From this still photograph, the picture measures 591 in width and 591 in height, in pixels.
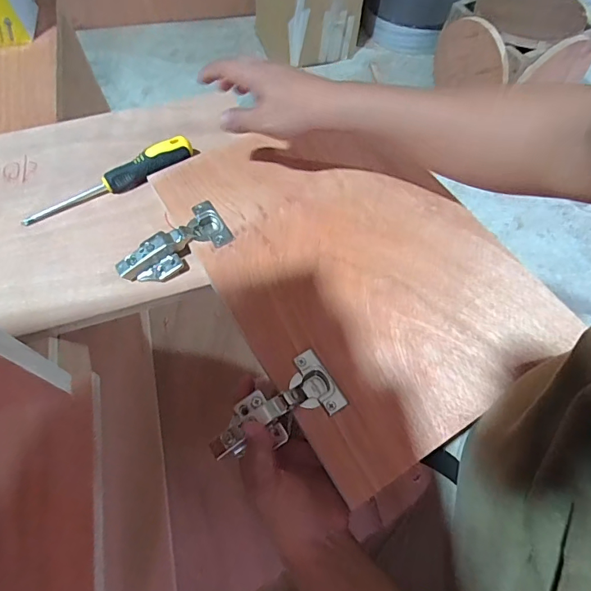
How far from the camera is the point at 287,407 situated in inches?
14.70

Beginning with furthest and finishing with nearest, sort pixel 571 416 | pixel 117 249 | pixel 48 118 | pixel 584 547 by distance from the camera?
1. pixel 48 118
2. pixel 117 249
3. pixel 571 416
4. pixel 584 547

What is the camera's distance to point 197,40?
1.499 m

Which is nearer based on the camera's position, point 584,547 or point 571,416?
point 584,547

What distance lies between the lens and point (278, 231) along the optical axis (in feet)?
1.549

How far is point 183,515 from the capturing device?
30.09 inches

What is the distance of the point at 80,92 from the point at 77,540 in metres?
0.728

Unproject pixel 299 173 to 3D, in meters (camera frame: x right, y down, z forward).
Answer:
(0.004, -0.144, 0.513)

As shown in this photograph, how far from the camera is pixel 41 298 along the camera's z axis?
1.487 ft

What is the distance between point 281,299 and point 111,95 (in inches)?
49.48

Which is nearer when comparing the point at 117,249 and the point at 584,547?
the point at 584,547

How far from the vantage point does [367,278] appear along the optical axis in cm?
44.7

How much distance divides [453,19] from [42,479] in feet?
4.579

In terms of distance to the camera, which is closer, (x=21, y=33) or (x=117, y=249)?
(x=117, y=249)

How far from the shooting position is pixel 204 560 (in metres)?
0.734

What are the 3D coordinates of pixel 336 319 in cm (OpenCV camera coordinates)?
(4.0, 2.3, 42.4)

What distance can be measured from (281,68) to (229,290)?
22.6cm

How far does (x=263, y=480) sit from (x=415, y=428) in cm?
13.6

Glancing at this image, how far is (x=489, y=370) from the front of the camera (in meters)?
0.402

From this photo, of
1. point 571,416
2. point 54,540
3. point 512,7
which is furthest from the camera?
point 512,7

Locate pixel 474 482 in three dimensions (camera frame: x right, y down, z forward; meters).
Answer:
(0.131, 0.136, 0.318)

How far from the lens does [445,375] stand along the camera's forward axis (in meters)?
0.399

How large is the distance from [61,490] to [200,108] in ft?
1.530
